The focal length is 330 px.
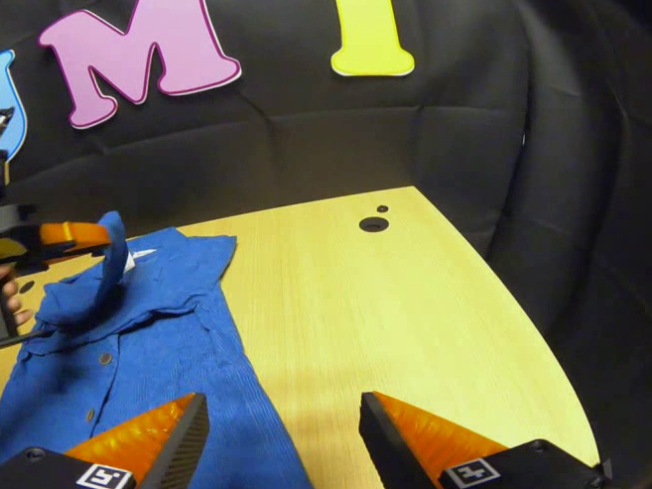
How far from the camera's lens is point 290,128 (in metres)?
0.558

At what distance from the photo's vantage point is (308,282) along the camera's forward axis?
46.1cm

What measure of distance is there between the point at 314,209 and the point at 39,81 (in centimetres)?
66.7

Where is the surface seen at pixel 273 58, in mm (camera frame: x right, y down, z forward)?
(-71, -366, 453)

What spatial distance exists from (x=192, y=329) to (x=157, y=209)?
37.0 centimetres

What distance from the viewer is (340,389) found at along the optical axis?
300 mm

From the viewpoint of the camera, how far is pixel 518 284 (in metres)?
0.708

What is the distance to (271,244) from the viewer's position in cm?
56.2

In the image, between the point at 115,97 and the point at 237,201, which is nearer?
the point at 115,97

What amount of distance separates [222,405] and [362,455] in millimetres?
157

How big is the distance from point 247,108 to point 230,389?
20.06 inches

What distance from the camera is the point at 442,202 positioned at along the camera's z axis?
72.0 centimetres

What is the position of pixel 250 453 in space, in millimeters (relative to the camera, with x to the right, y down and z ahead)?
(-60, 222, 230)

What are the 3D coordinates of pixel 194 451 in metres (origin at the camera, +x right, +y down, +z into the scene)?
(-0.050, 0.097, 0.096)

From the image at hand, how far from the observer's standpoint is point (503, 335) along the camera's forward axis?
32.9cm

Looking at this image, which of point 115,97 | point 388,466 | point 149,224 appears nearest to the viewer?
point 388,466

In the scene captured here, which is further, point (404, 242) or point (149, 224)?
point (149, 224)

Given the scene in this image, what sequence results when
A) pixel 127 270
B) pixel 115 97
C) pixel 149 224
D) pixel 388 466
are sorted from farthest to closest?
1. pixel 149 224
2. pixel 127 270
3. pixel 115 97
4. pixel 388 466

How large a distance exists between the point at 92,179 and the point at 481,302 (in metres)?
0.752

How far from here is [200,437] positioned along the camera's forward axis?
109 mm

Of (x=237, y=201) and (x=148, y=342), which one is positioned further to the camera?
(x=237, y=201)

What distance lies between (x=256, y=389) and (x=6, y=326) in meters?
0.268

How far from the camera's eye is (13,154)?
1.346 feet
